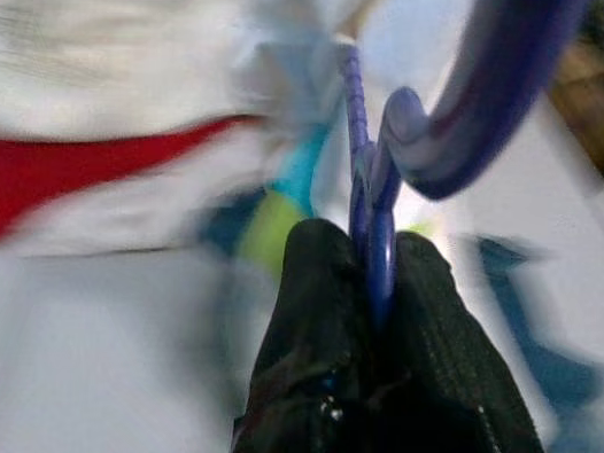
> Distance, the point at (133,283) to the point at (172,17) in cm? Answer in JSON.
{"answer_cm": 15}
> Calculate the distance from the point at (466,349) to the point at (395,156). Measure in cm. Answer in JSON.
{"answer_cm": 3}
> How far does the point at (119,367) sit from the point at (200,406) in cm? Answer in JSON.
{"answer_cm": 5}
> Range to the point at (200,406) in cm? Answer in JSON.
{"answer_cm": 26}
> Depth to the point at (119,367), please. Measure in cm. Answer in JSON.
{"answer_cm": 25}
